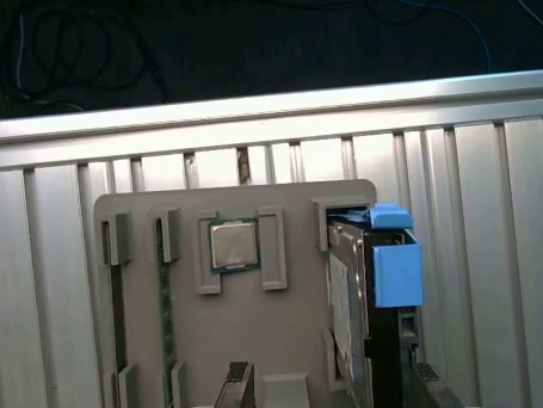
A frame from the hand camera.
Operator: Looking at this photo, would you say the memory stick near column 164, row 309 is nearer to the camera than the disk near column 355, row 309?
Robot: nope
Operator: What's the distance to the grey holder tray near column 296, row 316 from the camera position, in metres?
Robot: 0.350 metres from the camera.
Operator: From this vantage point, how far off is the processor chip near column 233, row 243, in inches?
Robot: I'd estimate 13.5 inches.
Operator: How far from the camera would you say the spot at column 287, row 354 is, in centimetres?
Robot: Approximately 35.1 centimetres.
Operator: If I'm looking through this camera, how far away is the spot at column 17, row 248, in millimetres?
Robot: About 365 millimetres.
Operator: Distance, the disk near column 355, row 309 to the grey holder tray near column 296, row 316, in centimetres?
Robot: About 13.1 centimetres apart.
